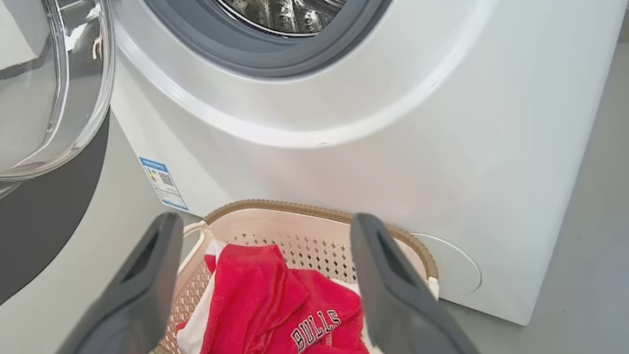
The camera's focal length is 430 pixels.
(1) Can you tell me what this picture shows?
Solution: A gripper is held over a perforated laundry basket containing a red and white garment, in front of a white front-loading washing machine with its door open.
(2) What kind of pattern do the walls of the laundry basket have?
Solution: They are covered in rows of small holes.
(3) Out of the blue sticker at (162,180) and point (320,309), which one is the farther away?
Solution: blue sticker at (162,180)
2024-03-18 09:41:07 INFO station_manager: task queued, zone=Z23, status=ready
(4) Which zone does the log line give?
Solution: Zone Z23
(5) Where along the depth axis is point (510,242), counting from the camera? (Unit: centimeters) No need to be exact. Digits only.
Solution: 43
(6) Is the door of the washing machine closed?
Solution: No, the door is swung open.
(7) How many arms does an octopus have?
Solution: An octopus has eight arms.
